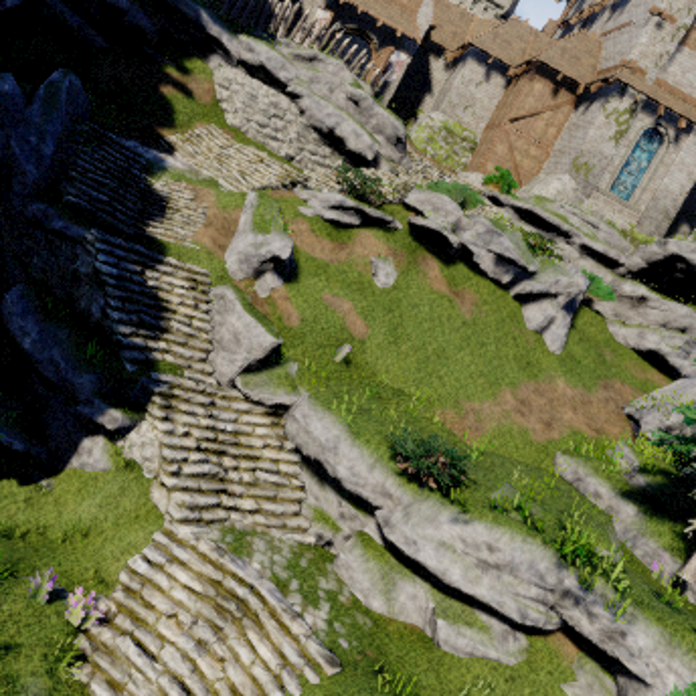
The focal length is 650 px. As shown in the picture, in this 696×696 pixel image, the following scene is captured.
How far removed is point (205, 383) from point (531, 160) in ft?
82.2

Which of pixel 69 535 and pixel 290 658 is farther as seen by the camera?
pixel 69 535

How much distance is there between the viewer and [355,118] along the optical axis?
28.7 meters

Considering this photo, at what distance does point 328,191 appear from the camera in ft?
81.9

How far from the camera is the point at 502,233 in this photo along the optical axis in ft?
80.6

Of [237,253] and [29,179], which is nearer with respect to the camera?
[29,179]

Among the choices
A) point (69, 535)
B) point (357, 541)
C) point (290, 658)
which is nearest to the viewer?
point (290, 658)

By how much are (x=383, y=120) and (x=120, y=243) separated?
16323 millimetres

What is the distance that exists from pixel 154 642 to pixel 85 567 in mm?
2235

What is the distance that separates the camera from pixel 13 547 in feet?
42.2

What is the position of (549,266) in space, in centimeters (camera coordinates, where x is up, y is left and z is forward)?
(340, -788, 2635)

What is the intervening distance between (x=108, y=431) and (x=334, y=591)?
5983mm

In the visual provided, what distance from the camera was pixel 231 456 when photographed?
52.3 ft

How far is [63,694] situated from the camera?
1086cm

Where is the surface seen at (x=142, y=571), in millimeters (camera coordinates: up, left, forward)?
(-4196, 3984, 12758)

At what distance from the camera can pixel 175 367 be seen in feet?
54.1

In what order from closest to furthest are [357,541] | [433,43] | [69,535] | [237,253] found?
[69,535]
[357,541]
[237,253]
[433,43]

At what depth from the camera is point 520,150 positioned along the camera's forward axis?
34.6 meters

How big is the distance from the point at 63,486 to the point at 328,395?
682cm

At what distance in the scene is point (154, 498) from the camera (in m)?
14.1

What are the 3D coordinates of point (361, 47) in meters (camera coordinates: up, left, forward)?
(23.83, -0.99, 48.77)

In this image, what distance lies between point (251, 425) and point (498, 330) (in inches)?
434

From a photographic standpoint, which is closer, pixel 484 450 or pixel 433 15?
pixel 484 450
